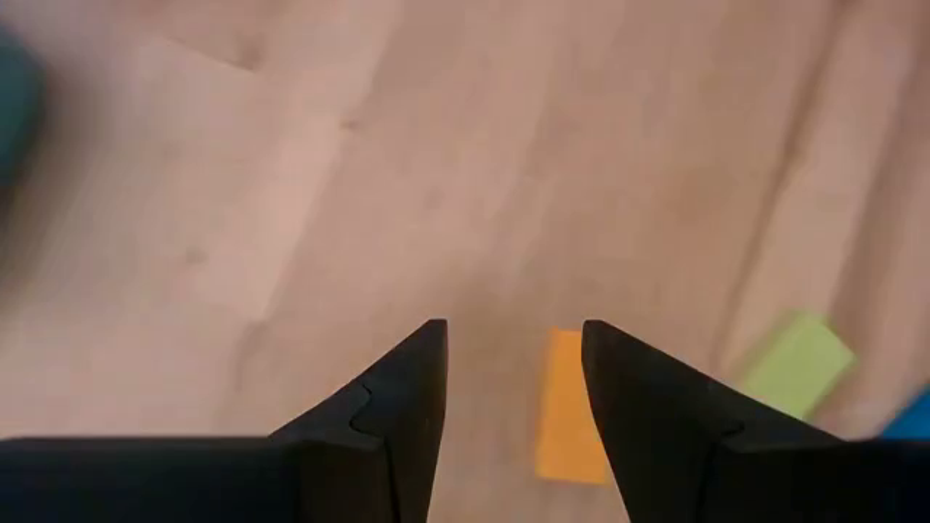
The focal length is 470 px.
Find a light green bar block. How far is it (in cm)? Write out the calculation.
Position in the image: (792, 376)
Edge pixels: (769, 344), (826, 394)
Size in the image = √((826 − 769)² + (394 − 344)²) = 76 px
True size ≈ 3.3 cm
Depth = focal length × true size ÷ size in the image = 470 × 3.3 ÷ 76 = 20.4 cm
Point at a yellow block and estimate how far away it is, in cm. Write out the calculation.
Position in the image: (570, 449)
Edge pixels: (571, 331), (571, 480)
Size in the image = 480 − 331 = 149 px
True size ≈ 6.0 cm
Depth = focal length × true size ÷ size in the image = 470 × 6.0 ÷ 149 = 18.9 cm
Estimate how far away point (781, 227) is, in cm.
21.6
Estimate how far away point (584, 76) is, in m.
0.211
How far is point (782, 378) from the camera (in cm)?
19.9
